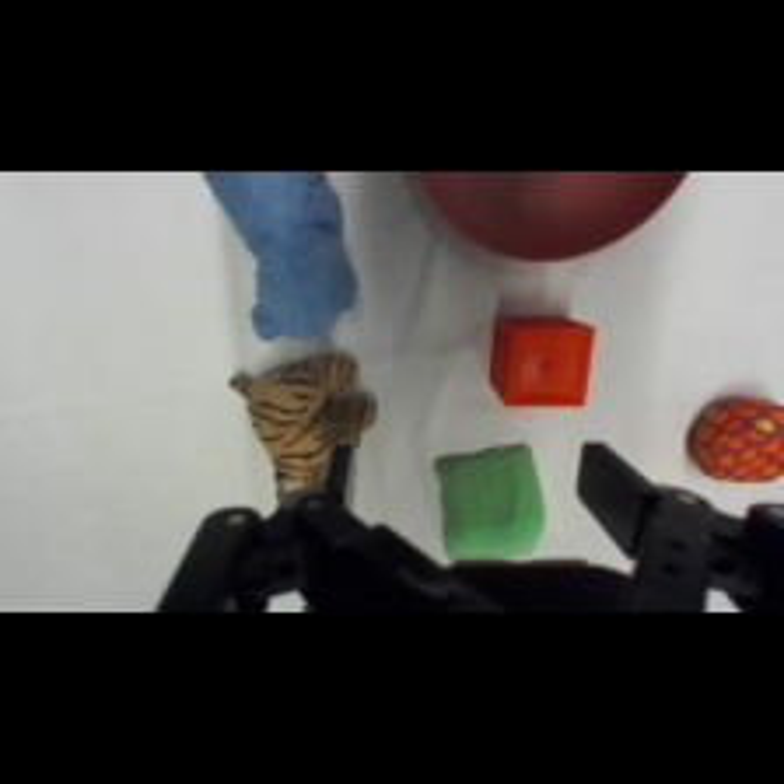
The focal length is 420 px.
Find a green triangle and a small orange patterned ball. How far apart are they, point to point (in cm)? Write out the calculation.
Green triangle: at (488, 502), depth ≈ 33.8 cm
Small orange patterned ball: at (740, 439), depth ≈ 31.5 cm
Offset across the image ≈ 19.0 cm
Depth offset = 33.8 - 31.5 = 2.3 cm
Total distance = √(offset across the image² + depth offset²) = √(19.0² + 2.3²) = 19.1 cm
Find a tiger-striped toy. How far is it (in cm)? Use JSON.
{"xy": [306, 418], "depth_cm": 29.7}
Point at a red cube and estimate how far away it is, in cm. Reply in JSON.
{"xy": [540, 358], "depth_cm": 29.0}
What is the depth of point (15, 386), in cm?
35.4
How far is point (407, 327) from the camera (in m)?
0.335
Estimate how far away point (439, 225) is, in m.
0.312
